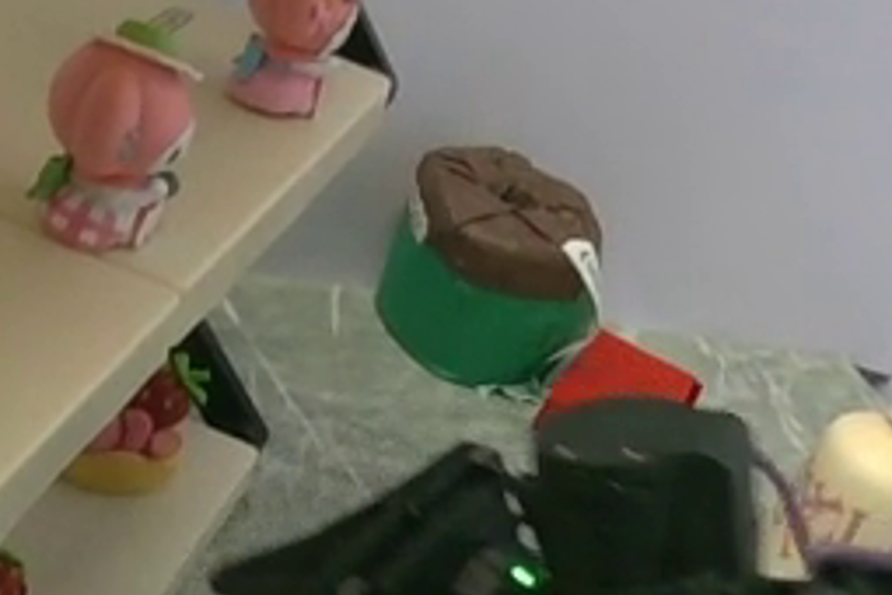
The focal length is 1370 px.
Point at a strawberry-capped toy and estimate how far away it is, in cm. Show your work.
Position in the image: (124, 120)
Endpoints: (98, 249), (136, 21)
Apparent size = √((136 - 98)² + (249 - 21)²) = 231 px
Physical size ≈ 6.3 cm
Distance = focal length × physical size / apparent size = 1370 × 6.3 / 231 = 37.4 cm
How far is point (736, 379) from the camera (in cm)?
105.5
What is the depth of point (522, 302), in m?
0.840
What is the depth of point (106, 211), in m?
0.385
